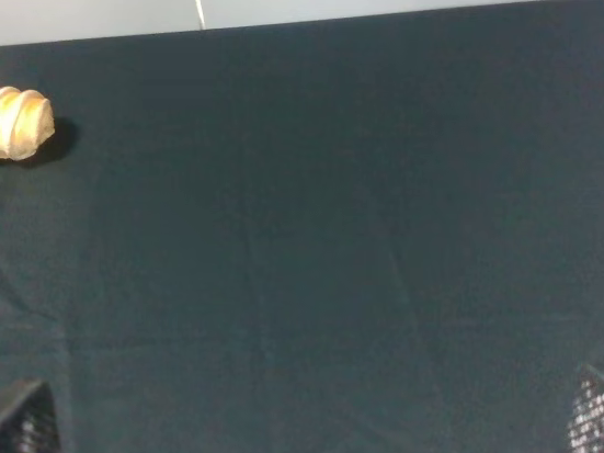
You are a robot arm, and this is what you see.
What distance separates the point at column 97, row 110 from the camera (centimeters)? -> 57.0 centimeters or so.
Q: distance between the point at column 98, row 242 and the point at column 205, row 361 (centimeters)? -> I'd say 13.1 centimeters.
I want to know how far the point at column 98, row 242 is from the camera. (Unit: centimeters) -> About 46.5 centimeters from the camera.
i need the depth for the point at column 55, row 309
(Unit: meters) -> It's 0.427 meters away.
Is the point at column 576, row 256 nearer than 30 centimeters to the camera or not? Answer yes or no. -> No.
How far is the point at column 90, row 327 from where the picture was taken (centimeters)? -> Looks like 41.6 centimeters.
